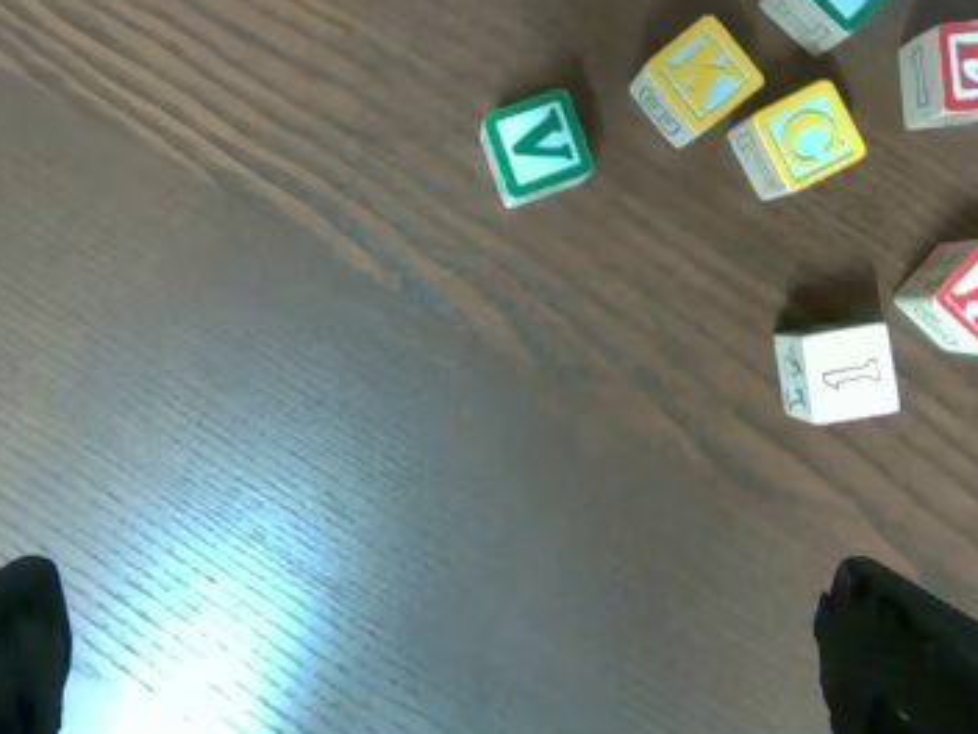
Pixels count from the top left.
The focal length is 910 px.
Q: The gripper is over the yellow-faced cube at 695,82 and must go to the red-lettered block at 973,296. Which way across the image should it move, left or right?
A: right
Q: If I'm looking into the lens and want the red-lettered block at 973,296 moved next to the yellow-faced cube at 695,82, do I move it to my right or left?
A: right
